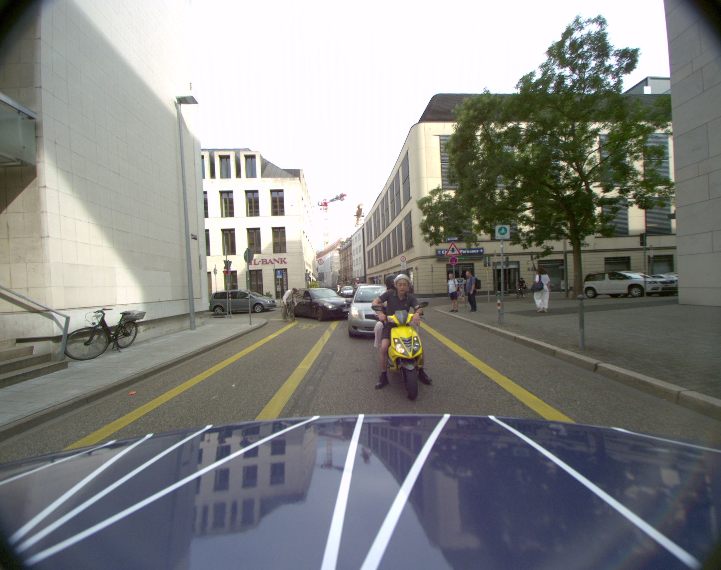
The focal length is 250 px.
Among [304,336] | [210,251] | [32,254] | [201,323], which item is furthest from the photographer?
[210,251]

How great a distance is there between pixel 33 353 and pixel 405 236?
1202 inches

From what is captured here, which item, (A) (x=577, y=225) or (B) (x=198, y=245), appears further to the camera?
(A) (x=577, y=225)

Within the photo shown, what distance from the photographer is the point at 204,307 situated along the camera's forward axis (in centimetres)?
1070

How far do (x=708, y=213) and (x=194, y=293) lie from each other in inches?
708

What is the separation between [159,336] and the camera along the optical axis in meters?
8.30

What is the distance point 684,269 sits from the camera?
8.66m

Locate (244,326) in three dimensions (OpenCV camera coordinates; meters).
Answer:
(-5.08, 1.67, 10.94)

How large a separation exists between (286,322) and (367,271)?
52116 mm

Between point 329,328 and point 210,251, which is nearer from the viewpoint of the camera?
point 329,328

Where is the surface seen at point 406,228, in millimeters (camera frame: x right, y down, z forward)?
(5438, -7268, 30821)

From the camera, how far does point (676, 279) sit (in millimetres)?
8814

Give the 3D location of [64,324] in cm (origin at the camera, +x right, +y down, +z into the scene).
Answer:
(-601, 74, 512)

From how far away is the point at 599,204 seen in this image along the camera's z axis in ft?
41.8

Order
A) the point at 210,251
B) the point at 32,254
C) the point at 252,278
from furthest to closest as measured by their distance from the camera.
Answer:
the point at 252,278
the point at 210,251
the point at 32,254

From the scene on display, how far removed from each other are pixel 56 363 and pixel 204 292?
6026 mm

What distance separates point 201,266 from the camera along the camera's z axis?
10687mm

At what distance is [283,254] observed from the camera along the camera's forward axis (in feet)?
81.1

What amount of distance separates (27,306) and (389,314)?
725cm

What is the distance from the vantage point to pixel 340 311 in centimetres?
1076

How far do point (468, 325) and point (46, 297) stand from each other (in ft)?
36.4

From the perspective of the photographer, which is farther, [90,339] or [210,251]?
[210,251]

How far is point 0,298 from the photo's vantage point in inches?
193
